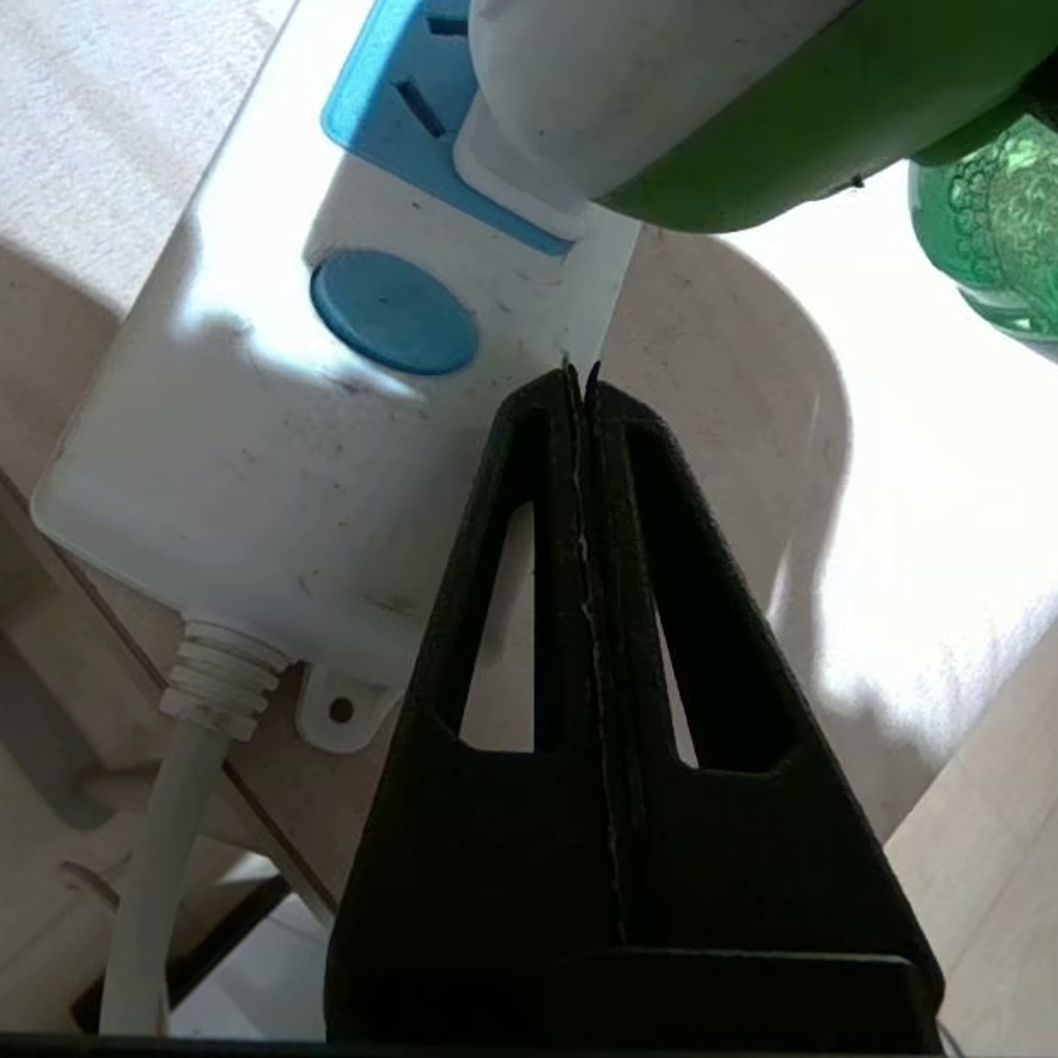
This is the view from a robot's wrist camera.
distance from camera to the white power strip - 5in
dist the white power strip at pixel (258,480) to the blue oval button at pixel (395,313) - 1in
the blue oval button camera depth - 5in
